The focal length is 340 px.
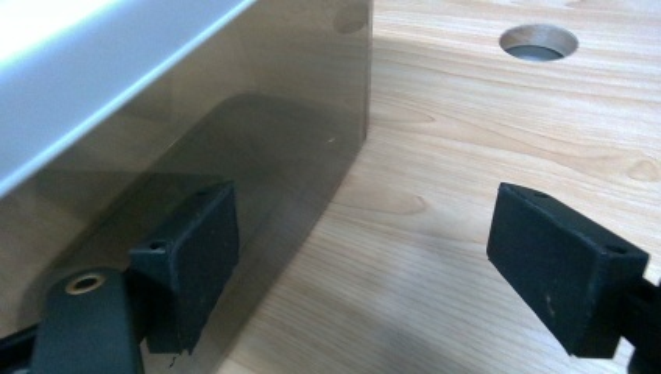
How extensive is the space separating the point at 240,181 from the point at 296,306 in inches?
2.67

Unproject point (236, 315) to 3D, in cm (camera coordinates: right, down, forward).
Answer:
(-4.2, 5.8, 15.2)

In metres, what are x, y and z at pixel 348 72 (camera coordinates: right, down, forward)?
(0.009, -0.055, 0.164)

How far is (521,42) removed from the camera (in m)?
0.260

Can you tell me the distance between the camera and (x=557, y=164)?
0.572ft

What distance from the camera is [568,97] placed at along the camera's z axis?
203 mm

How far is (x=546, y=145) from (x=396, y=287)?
0.116m

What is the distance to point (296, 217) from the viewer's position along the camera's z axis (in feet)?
0.541

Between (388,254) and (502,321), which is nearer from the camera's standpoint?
(502,321)

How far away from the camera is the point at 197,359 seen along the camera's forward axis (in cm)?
14.3

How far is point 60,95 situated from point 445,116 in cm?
19.1

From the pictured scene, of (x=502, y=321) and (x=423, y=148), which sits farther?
(x=423, y=148)

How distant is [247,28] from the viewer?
10.4 cm

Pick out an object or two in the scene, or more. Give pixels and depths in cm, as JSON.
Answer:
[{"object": "wall", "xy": [258, 147], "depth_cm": 12.6}]

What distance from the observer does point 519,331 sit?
0.427ft

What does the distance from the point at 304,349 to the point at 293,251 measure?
46 millimetres

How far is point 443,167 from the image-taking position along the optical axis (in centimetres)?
18.6

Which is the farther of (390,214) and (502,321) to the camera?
(390,214)
